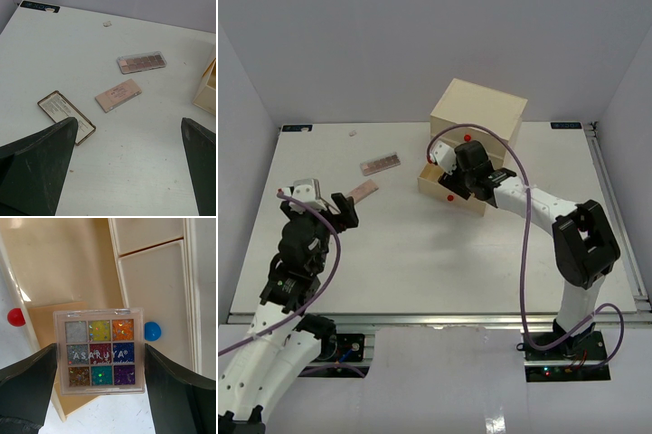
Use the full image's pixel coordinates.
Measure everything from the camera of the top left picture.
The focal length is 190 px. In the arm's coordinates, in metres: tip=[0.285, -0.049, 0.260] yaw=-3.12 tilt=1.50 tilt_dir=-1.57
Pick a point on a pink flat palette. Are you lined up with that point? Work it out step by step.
Pink flat palette: at (118, 94)
Going straight down, the gripper lands at: (105, 186)
Offset right in the picture ≈ 0.010 m
Offset up in the picture ≈ 0.198 m
Picture right, in the arm's axes = (cos(yaw), sin(yaw)) = (cos(-3.12), sin(-3.12)) = (-1.000, -0.022)
Picture up, in the arm's axes = (-sin(yaw), cos(yaw)) = (0.022, -1.000)
Move = offset right × picture right + offset up × picture up = 0.010 × (-1.000, -0.022) + 0.198 × (0.022, -1.000) = (-0.006, -0.198) m
New position = tip + move = (0.285, -0.049) + (-0.006, -0.198) = (0.279, -0.247) m
Distance to move = √((-0.006)² + (-0.198)²) = 0.198 m
Lined up (within 0.02 m)? 0.198 ≥ 0.02, so no
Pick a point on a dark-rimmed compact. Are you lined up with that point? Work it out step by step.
Dark-rimmed compact: at (58, 105)
Going straight down, the gripper lands at: (105, 186)
Offset right in the picture ≈ -0.114 m
Offset up in the picture ≈ 0.150 m
Picture right, in the arm's axes = (cos(yaw), sin(yaw)) = (cos(-3.12), sin(-3.12)) = (-1.000, -0.022)
Picture up, in the arm's axes = (-sin(yaw), cos(yaw)) = (0.022, -1.000)
Move = offset right × picture right + offset up × picture up = -0.114 × (-1.000, -0.022) + 0.150 × (0.022, -1.000) = (0.117, -0.147) m
New position = tip + move = (0.285, -0.049) + (0.117, -0.147) = (0.402, -0.196) m
Distance to move = √(0.117² + (-0.147)²) = 0.188 m
Lined up (within 0.02 m)? 0.188 ≥ 0.02, so no
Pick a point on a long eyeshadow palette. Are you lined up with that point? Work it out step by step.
Long eyeshadow palette: at (141, 62)
Going straight down, the gripper lands at: (105, 186)
Offset right in the picture ≈ 0.067 m
Offset up in the picture ≈ 0.314 m
Picture right, in the arm's axes = (cos(yaw), sin(yaw)) = (cos(-3.12), sin(-3.12)) = (-1.000, -0.022)
Picture up, in the arm's axes = (-sin(yaw), cos(yaw)) = (0.022, -1.000)
Move = offset right × picture right + offset up × picture up = 0.067 × (-1.000, -0.022) + 0.314 × (0.022, -1.000) = (-0.060, -0.315) m
New position = tip + move = (0.285, -0.049) + (-0.060, -0.315) = (0.225, -0.364) m
Distance to move = √((-0.060)² + (-0.315)²) = 0.321 m
Lined up (within 0.02 m)? 0.321 ≥ 0.02, so no
